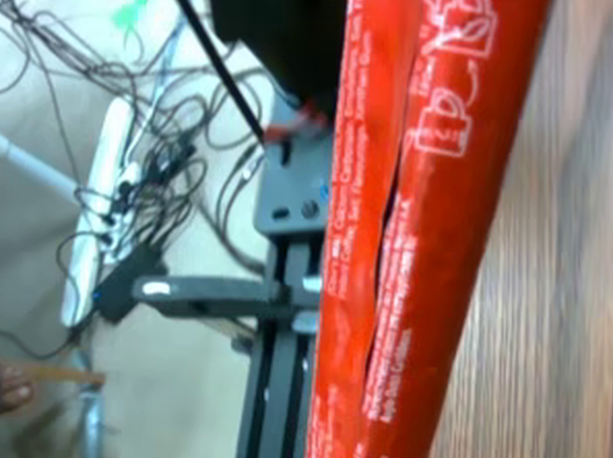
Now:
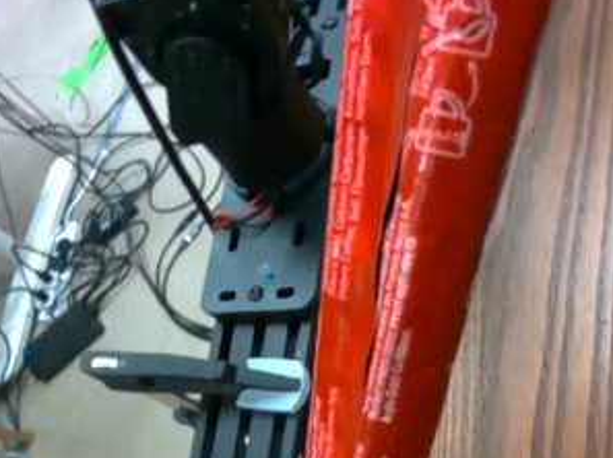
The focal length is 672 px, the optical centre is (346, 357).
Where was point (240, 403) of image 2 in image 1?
[296, 326]
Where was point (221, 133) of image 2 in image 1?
[266, 29]
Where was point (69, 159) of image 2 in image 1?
[126, 100]
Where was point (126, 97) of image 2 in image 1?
[181, 31]
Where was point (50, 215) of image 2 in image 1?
[110, 158]
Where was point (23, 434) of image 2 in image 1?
[96, 375]
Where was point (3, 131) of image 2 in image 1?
[60, 74]
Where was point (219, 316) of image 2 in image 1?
[273, 236]
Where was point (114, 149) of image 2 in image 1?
[170, 86]
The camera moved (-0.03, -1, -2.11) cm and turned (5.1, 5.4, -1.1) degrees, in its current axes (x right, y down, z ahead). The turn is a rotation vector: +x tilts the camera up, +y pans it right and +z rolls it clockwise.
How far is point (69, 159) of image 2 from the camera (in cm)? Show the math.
In image 1: (126, 100)
Lens distortion: small
With the camera's turn undone = (126, 100) rotated by (-5.1, -5.4, 1.1) degrees = (66, 154)
Shift in y = 154 - 159 = -5 px, too small to triangulate
Depth by eye ~ 174.9 cm
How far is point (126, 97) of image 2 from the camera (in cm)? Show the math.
In image 1: (181, 31)
Lens distortion: small
With the camera's turn undone = (181, 31) rotated by (-5.1, -5.4, 1.1) degrees = (126, 91)
Shift in y = 91 - 97 = -6 px, too small to triangulate
Depth by eye ~ 175.2 cm
